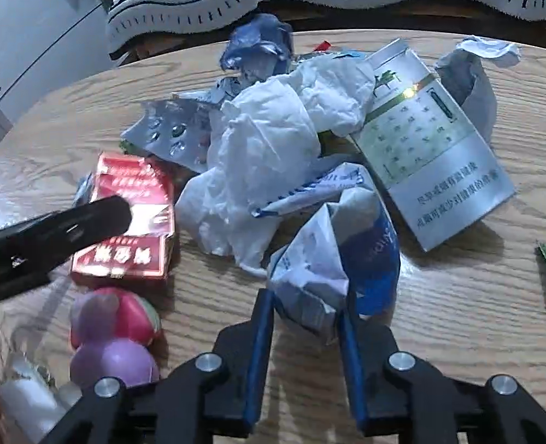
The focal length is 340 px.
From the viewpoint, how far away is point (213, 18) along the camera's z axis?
77.3 centimetres

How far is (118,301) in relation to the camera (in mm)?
150

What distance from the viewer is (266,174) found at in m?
0.156

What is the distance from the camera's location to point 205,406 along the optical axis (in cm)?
6.8

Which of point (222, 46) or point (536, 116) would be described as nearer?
point (536, 116)

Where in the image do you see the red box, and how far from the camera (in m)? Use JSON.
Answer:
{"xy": [147, 223], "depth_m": 0.184}

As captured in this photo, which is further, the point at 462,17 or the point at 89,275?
the point at 462,17

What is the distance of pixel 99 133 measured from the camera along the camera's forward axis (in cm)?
32.5

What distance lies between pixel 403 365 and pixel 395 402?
0.010 m

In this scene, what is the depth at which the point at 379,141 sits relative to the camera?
0.512 feet

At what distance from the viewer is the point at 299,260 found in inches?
4.40

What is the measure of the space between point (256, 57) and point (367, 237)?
0.114 meters

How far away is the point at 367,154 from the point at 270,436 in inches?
5.60

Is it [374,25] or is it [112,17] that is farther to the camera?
[112,17]

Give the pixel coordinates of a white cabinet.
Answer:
[19,19]

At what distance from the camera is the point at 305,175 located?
15.8 centimetres

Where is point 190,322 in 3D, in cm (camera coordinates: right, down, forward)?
(-4.5, 5.4, 17.3)

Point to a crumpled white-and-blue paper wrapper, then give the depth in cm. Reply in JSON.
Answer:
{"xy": [336, 260], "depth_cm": 10.7}

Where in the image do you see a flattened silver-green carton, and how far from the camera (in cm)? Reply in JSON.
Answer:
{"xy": [435, 156], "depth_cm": 14.4}

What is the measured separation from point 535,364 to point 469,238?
7.5 cm

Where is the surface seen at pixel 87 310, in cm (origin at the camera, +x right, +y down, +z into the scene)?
(-9.3, 4.4, 14.5)
